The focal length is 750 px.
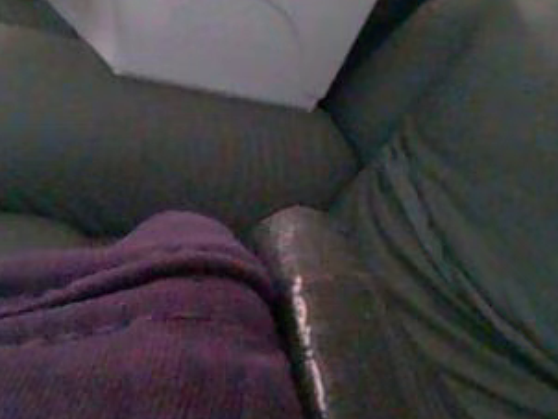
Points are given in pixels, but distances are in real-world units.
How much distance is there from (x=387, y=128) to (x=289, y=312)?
88.8 cm

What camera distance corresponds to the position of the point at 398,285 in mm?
789

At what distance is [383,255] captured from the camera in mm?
808

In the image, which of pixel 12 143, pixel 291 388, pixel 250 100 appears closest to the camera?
pixel 291 388

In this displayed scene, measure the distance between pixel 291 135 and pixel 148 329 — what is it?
861 millimetres

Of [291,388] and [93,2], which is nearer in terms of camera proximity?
[291,388]

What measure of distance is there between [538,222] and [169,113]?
15.38 inches

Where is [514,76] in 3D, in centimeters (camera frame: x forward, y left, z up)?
(79.5, -23.5, 13.6)

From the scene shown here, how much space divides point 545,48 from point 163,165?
0.406m

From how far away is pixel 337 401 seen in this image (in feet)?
0.209

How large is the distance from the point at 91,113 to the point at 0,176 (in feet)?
0.385

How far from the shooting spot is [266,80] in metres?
0.913

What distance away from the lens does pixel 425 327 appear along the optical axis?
0.763m

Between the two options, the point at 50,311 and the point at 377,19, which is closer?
the point at 50,311

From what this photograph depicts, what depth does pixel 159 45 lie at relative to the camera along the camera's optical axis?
0.811 m

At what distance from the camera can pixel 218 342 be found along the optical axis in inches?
2.58

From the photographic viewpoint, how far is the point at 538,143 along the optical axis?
0.755m

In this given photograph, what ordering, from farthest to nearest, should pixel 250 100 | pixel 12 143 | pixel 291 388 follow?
pixel 250 100 > pixel 12 143 > pixel 291 388

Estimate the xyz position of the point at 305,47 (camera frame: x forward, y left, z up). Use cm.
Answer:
(91.5, -2.9, 19.8)

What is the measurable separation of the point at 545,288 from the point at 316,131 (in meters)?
0.348

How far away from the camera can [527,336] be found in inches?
28.32

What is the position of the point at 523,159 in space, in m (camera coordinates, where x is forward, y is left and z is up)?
(0.760, -0.233, 0.049)

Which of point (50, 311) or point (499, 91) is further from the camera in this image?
point (499, 91)
